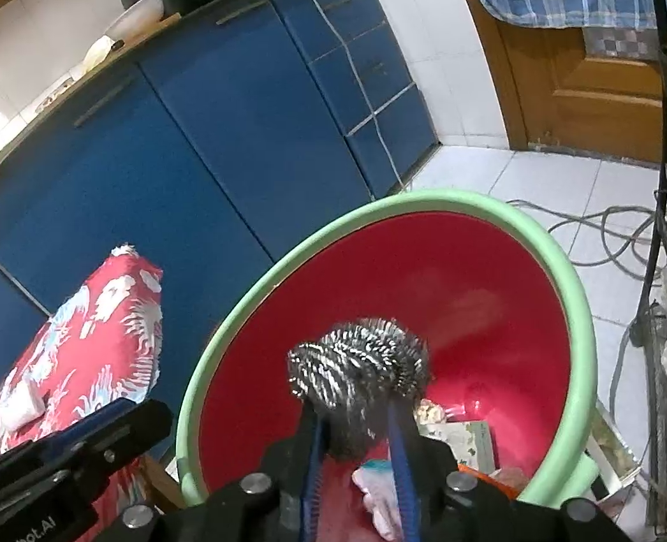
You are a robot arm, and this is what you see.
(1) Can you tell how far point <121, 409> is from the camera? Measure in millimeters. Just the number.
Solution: 168
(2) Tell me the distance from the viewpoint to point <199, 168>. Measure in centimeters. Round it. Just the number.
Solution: 81
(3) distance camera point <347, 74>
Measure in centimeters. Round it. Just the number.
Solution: 103
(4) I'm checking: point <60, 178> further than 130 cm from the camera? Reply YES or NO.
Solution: NO
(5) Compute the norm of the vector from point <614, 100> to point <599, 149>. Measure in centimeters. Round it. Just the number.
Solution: 18
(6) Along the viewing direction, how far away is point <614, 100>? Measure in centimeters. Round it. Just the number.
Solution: 79
